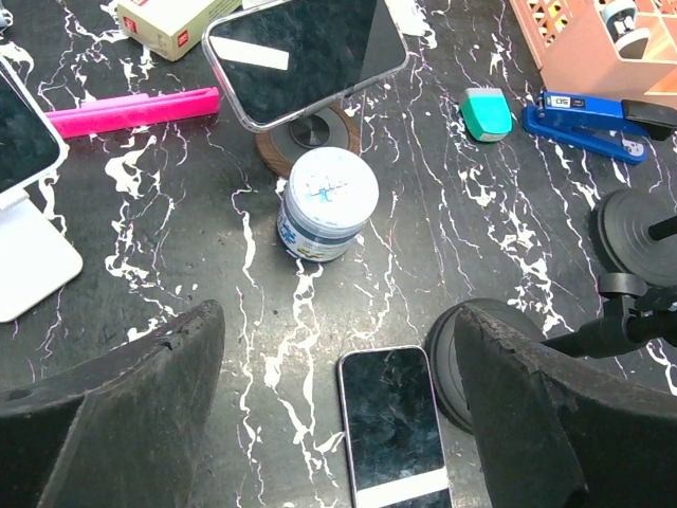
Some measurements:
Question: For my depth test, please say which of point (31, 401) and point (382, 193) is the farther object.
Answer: point (382, 193)

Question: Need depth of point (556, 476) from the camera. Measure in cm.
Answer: 7.8 cm

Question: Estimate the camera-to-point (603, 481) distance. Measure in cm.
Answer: 6.4 cm

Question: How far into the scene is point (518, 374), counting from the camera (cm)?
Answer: 9.5 cm

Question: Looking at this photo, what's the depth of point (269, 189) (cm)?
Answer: 38.5 cm

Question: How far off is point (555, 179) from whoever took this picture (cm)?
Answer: 46.9 cm

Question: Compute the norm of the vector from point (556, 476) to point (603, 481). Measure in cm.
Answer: 1.5 cm

